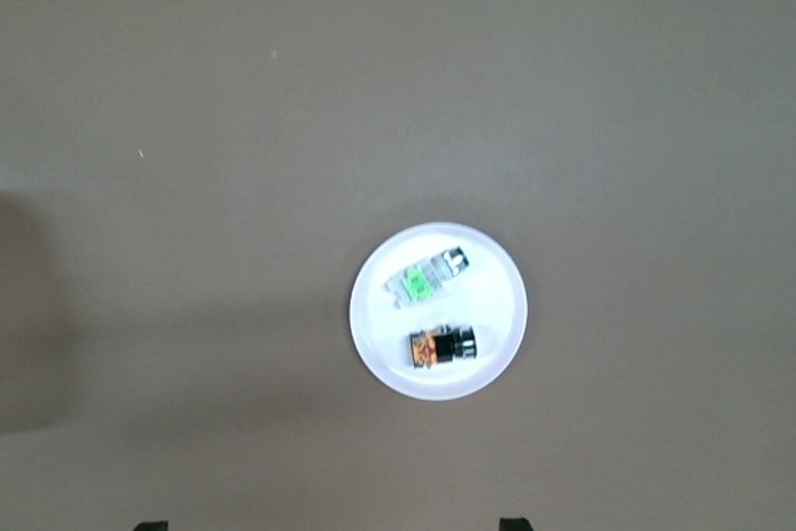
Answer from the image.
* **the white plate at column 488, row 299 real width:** 18 centimetres
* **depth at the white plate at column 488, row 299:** 59 centimetres
